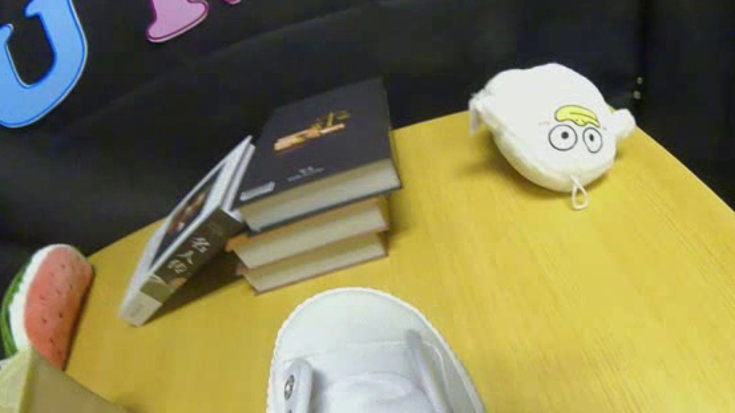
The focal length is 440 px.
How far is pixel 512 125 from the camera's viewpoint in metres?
0.444

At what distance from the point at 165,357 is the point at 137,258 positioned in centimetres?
29.3

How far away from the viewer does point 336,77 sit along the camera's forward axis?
2.449ft

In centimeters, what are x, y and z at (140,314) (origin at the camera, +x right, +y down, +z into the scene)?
(-31.8, 14.1, 52.0)

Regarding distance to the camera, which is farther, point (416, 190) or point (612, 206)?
point (416, 190)

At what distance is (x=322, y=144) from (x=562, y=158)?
0.844ft

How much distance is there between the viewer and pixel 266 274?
0.479 m

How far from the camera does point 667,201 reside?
1.287ft

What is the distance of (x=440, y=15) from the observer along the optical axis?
2.314 ft

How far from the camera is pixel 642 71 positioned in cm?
80.5

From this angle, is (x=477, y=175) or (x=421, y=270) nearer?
(x=421, y=270)

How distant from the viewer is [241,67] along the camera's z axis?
707mm

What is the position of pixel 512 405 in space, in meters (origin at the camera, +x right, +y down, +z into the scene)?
(0.102, 0.168, 0.276)

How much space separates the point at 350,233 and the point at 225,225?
13.3 cm

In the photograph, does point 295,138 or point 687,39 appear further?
point 687,39

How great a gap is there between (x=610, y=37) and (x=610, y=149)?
0.526 meters

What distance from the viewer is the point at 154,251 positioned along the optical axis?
0.541 metres

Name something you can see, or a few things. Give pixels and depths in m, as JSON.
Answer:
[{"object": "white plush pouch", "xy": [550, 126], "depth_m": 0.424}, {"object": "yellow wooden desk", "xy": [674, 355], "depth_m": 0.252}]
